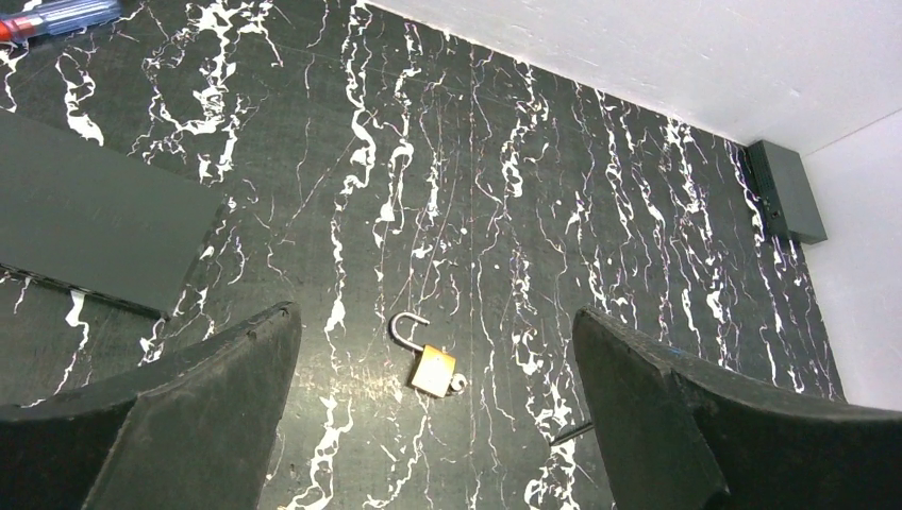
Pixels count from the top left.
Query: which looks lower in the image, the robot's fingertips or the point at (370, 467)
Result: The point at (370, 467) is lower in the image.
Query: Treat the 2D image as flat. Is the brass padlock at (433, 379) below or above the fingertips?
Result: The brass padlock at (433, 379) appears below the fingertips in the 2D image.
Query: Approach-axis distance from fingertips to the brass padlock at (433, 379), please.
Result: 3.5 in more.
